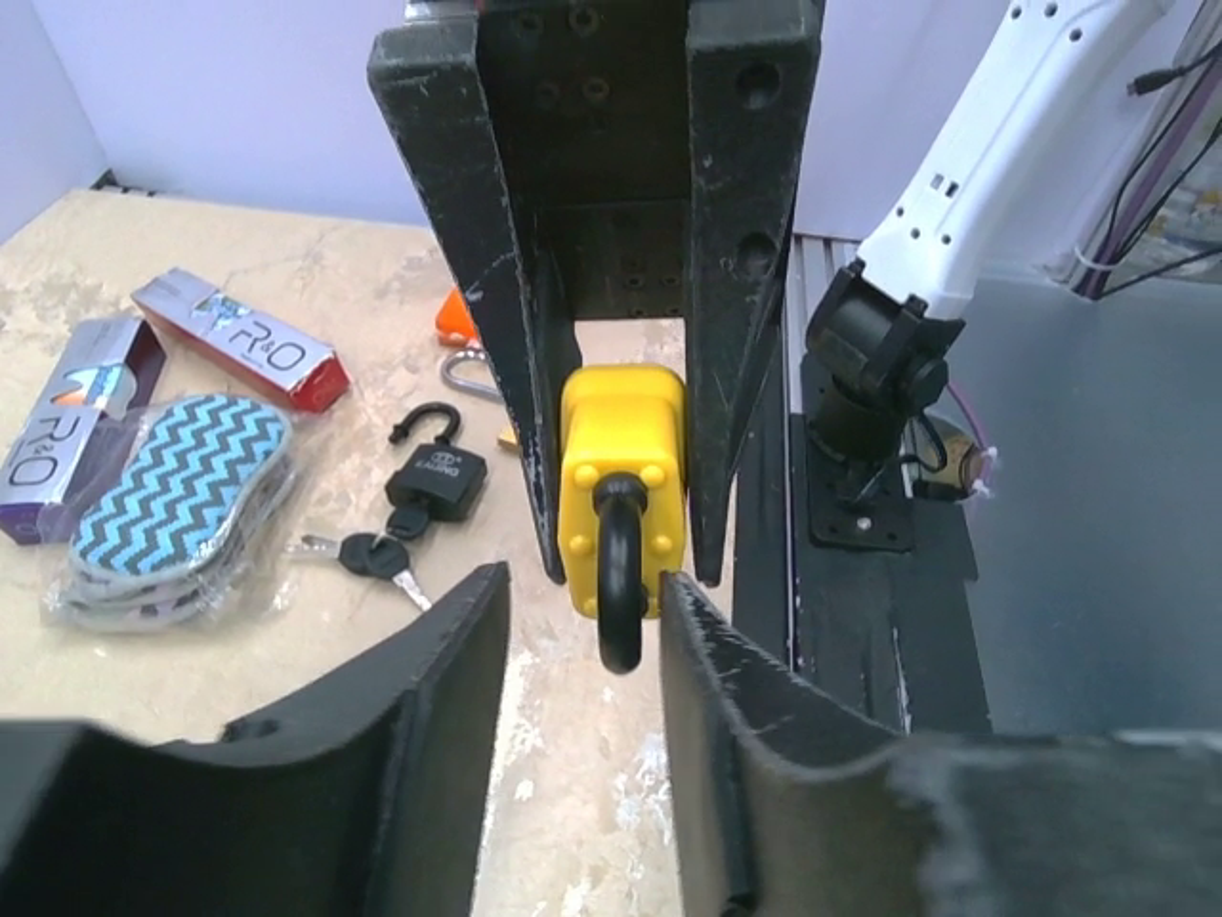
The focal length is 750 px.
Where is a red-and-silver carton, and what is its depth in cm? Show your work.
Position in the image: (239, 342)
Edge pixels: (225, 369), (256, 309)
Apparent size = √((256 − 225)² + (369 − 309)²) = 68 px
Physical size ≈ 5.3 cm
Depth = focal length × physical size / apparent size = 750 × 5.3 / 68 = 58.5 cm
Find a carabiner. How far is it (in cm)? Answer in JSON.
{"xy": [453, 360], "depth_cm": 61.9}
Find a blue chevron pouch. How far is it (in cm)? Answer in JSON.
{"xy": [174, 480], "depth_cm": 44.9}
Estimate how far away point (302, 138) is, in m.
0.753
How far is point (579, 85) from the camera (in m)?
0.146
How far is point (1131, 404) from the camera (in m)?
0.621
